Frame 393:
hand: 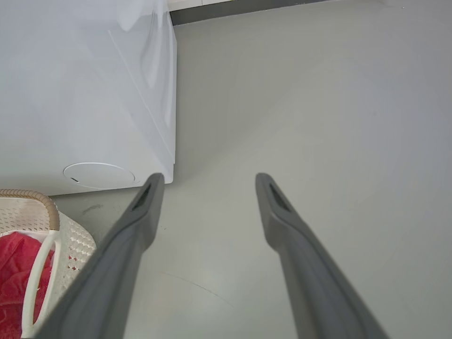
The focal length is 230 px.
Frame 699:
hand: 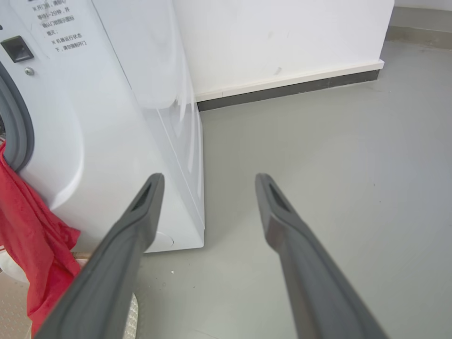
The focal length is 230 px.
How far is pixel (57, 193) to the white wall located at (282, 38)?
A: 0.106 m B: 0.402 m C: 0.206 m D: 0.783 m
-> D
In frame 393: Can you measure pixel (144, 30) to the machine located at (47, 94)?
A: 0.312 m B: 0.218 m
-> B
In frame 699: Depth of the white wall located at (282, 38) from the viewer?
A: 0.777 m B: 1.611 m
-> A
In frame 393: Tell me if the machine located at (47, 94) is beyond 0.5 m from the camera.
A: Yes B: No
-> B
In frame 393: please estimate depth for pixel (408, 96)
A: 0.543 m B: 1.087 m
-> A
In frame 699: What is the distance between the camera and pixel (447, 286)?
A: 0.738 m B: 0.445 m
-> B
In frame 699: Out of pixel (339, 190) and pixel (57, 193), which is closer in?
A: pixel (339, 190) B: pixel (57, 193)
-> B
